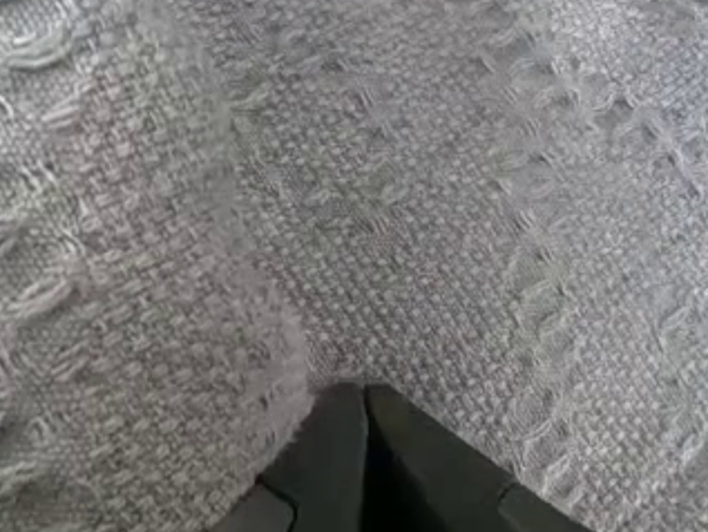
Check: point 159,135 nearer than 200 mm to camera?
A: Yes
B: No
A: Yes
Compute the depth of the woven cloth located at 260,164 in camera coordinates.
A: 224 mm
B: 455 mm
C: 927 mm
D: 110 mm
D: 110 mm
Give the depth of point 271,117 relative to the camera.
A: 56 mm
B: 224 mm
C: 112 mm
C: 112 mm
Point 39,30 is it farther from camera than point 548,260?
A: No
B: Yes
A: No
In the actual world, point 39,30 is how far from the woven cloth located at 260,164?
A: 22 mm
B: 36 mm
B: 36 mm
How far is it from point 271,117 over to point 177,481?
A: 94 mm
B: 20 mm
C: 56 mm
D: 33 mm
C: 56 mm
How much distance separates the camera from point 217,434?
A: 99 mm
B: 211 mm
A: 99 mm
